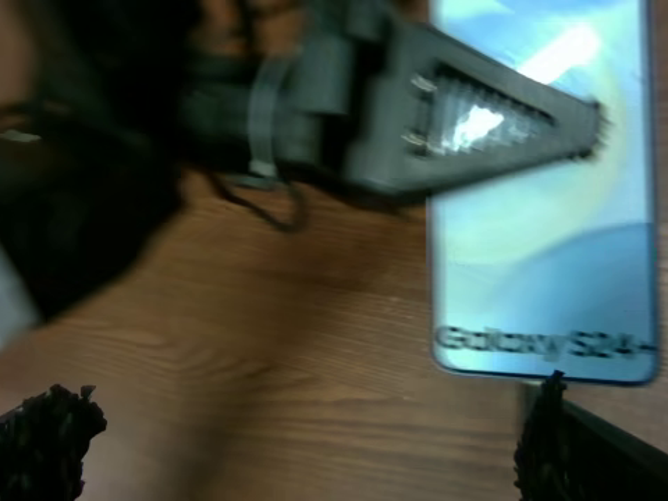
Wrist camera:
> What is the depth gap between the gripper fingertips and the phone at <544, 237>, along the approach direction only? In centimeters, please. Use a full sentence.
Projected onto the approach axis, the distance from the fingertips to the phone at <544, 237> comes to 8.2cm.
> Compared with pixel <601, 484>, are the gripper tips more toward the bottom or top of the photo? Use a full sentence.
The gripper tips are nearer the top of the photo than pixel <601, 484>.
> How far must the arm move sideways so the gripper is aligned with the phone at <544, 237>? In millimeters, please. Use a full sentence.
The horizontal offset in the image from the tool tip to the phone at <544, 237> is 86mm to the right.
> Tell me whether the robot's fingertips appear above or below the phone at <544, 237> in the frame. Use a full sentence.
In the frame, the robot's fingertips are below the phone at <544, 237>.
